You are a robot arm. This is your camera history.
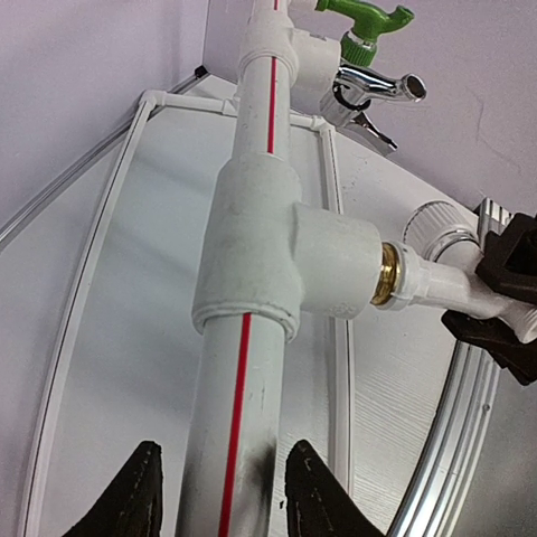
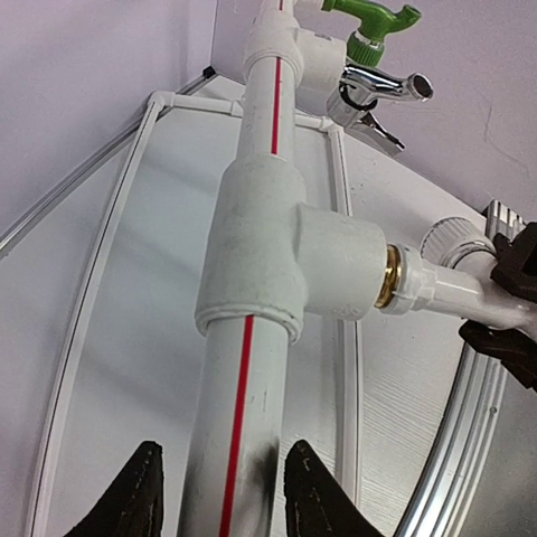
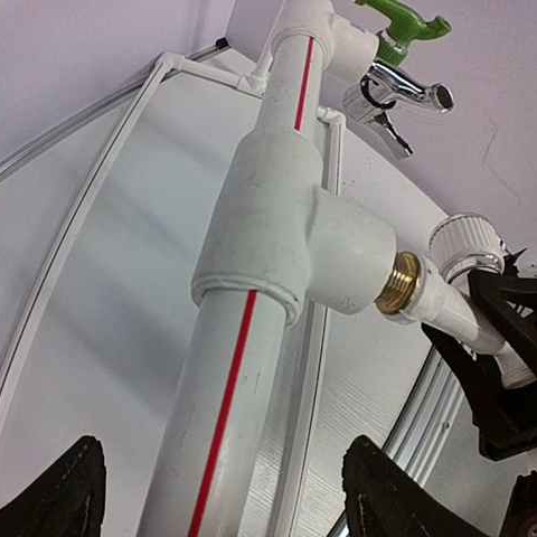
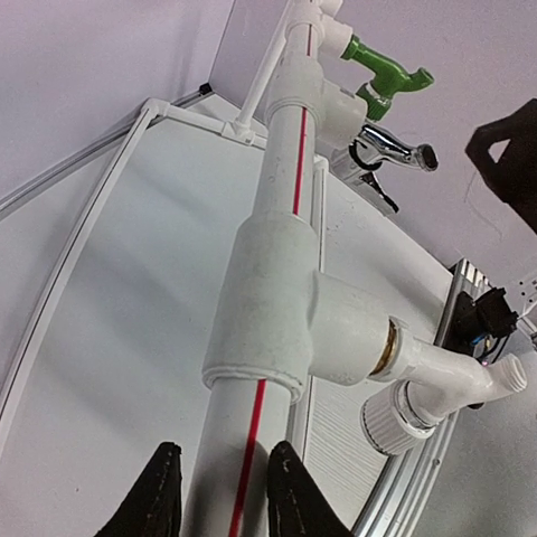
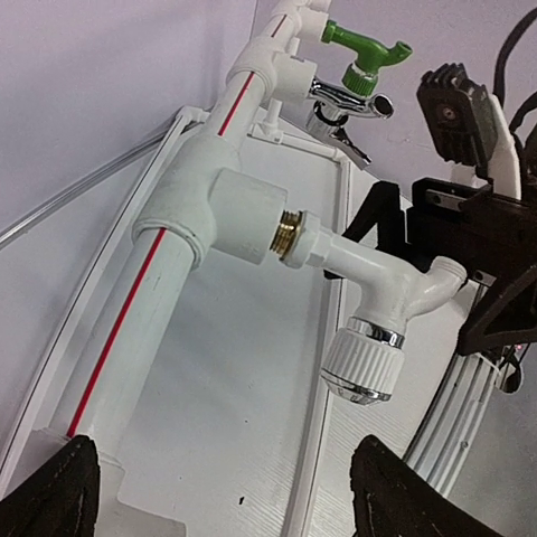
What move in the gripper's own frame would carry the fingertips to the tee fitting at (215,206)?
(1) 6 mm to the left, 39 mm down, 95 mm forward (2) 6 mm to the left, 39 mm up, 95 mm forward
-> (2) 6 mm to the left, 39 mm up, 95 mm forward
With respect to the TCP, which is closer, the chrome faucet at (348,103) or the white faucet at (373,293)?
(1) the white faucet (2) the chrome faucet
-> (1) the white faucet
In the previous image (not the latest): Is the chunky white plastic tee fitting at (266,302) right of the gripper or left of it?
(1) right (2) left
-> (1) right
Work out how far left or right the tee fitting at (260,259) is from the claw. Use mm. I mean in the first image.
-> 9 mm to the right
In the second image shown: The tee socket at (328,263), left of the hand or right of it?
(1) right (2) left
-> (1) right
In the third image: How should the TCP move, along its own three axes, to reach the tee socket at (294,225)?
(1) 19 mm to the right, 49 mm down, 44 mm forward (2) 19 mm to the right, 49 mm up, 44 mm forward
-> (2) 19 mm to the right, 49 mm up, 44 mm forward
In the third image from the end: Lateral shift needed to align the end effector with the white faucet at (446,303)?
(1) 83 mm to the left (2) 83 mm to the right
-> (2) 83 mm to the right
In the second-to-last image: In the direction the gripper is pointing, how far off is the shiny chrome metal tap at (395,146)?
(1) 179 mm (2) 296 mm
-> (1) 179 mm
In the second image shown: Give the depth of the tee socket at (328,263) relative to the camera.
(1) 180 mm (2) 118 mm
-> (2) 118 mm
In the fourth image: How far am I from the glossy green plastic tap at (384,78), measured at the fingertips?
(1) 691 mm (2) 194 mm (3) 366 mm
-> (3) 366 mm
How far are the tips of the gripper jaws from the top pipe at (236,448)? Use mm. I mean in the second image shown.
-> 7 mm
